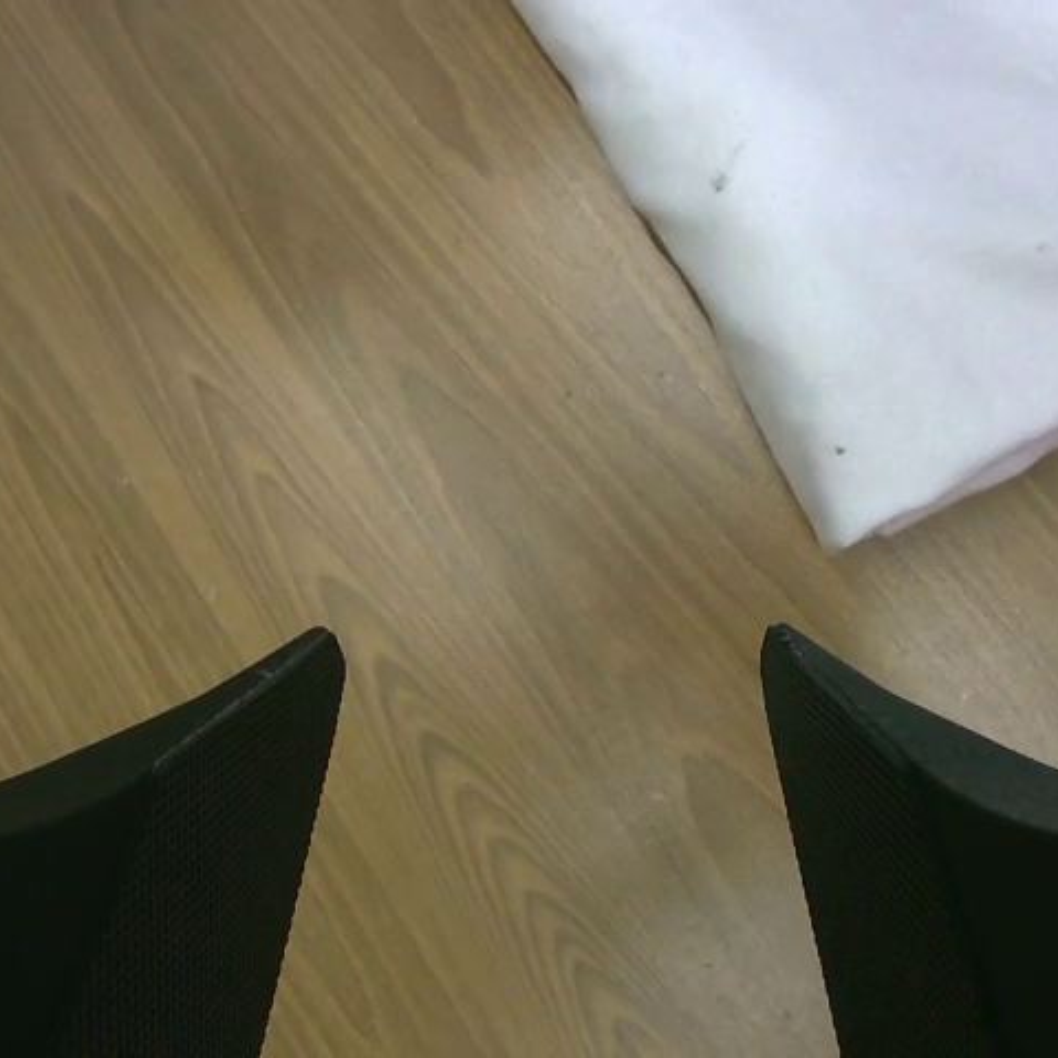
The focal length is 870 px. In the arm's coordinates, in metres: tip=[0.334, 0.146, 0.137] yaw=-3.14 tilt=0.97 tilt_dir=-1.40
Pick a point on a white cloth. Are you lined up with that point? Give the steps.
White cloth: pixel (968, 230)
Going straight down, the gripper lands at: (659, 626)
Offset right in the image ≈ 0.086 m
Offset up in the image ≈ 0.099 m
Image right, in the arm's axes = (cos(yaw), sin(yaw)) = (cos(-3.14), sin(-3.14)) = (-1.000, -0.002)
Image up, in the arm's axes = (-sin(yaw), cos(yaw)) = (0.002, -1.000)
Move = offset right * image right + offset up * image up = 0.086 * (-1.000, -0.002) + 0.099 * (0.002, -1.000) = (-0.086, -0.099) m
Goal = tip + move = (0.334, 0.146) + (-0.086, -0.099) = (0.248, 0.047) m
Distance to move = sqrt((-0.086)^2 + (-0.099)^2) = 0.131 m
Lined up (within 0.02 m)? 0.131 >= 0.02, so no
